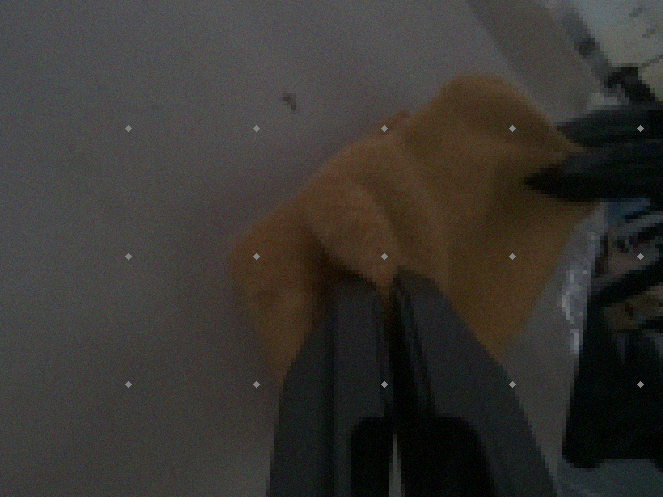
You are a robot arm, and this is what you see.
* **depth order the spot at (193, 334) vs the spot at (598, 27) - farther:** spot at (598, 27)
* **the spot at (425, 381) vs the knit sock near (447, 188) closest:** spot at (425, 381)
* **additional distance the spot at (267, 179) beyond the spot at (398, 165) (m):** 0.03
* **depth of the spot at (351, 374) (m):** 0.06
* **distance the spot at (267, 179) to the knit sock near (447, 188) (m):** 0.06
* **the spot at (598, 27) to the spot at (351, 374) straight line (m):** 0.41
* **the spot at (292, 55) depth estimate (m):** 0.18
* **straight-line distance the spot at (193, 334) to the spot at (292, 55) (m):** 0.13
